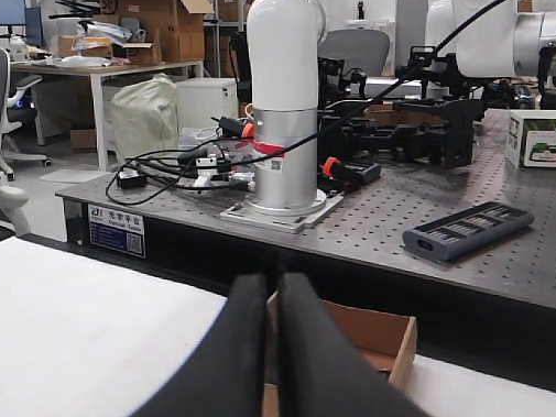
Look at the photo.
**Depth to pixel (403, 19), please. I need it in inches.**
175 in

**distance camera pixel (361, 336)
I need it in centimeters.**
58 cm

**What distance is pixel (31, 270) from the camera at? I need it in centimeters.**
77 cm

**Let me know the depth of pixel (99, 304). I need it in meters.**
0.68 m

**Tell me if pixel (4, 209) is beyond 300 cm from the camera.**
nope

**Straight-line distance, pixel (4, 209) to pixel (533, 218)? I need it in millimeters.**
1473 mm

